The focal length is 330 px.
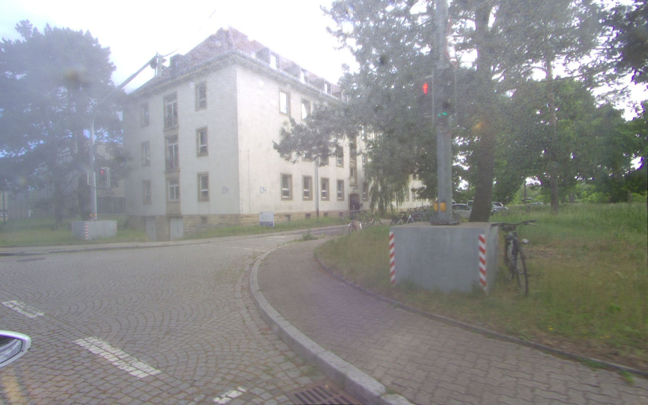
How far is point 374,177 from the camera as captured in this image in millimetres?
38414

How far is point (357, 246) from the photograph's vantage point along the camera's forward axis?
961 centimetres

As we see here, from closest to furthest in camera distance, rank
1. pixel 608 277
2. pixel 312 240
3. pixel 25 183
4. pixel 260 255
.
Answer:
pixel 608 277
pixel 260 255
pixel 312 240
pixel 25 183

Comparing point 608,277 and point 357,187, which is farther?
point 357,187

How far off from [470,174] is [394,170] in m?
5.58

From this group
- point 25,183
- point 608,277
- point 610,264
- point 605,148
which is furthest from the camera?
point 605,148

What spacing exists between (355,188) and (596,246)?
29.7 m

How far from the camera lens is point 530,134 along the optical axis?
9364 millimetres

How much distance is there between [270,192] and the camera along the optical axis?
26.6m

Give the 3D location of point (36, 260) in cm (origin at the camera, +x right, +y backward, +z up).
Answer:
(-893, -1030, -154)

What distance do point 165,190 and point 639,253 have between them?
30.7 meters

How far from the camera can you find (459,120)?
5268mm

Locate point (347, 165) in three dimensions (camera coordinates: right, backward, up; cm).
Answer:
(255, -3693, 465)

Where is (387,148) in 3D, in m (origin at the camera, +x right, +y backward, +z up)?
(5.30, -27.78, 4.83)

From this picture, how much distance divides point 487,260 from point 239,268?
6176 mm

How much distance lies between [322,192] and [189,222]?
40.9 feet

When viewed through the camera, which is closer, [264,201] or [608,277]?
[608,277]

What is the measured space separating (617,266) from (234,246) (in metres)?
11.6

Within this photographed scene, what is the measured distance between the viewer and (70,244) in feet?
49.5

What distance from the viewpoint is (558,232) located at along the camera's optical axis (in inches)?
408

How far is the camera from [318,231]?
21.4 meters

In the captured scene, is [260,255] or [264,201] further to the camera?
[264,201]

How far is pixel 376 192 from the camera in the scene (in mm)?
38951
